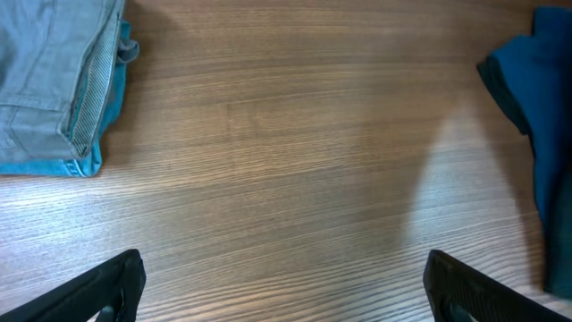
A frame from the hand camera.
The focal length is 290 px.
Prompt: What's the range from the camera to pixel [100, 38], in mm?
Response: Pixel [100, 38] sits 290mm from the camera.

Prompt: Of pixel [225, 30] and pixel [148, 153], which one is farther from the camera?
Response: As for pixel [148, 153] and pixel [225, 30], the farther away is pixel [225, 30].

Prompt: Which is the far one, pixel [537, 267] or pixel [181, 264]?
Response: Measured from the camera, the farther of pixel [537, 267] and pixel [181, 264] is pixel [537, 267].

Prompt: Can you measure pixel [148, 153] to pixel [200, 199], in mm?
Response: Pixel [148, 153] and pixel [200, 199] are 81mm apart.

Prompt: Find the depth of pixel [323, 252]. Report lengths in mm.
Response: From the lens, pixel [323, 252] is about 368mm away.

